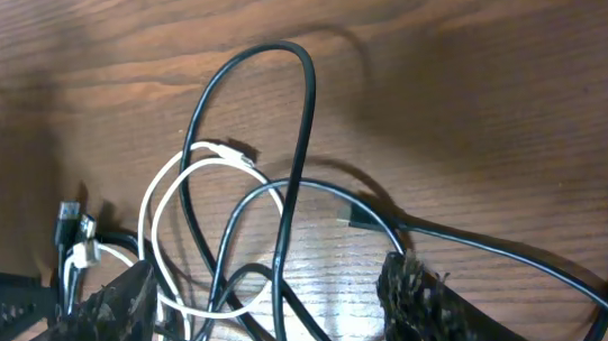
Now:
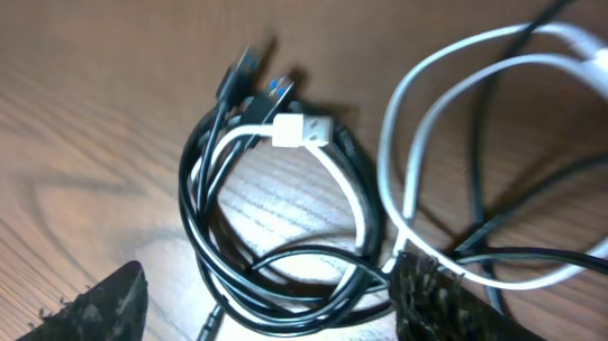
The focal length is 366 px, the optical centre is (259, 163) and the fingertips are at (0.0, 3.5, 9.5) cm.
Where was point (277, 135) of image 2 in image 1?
[76, 261]
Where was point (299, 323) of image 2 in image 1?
out of view
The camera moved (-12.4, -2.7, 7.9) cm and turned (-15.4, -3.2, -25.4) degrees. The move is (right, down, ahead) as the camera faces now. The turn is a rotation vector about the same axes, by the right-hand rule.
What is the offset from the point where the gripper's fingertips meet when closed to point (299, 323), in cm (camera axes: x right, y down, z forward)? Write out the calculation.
Match in image 1: out of view, so can't triangulate
Estimated depth ≈ 17.6 cm
Right of the camera = (x - centre x) · depth / focal length = (299 - 259) · 17.6 / 366 = 1.9 cm
Down from the camera = (y - centre y) · depth / focal length = (323 - 163) · 17.6 / 366 = 7.7 cm
Offset = (right, down, depth) - fingertips = (1.9, 7.7, 17.6) - (0.0, 3.5, 9.5) = (1.9, 4.2, 8.1) cm
Would closing now pinch that exact spot? no
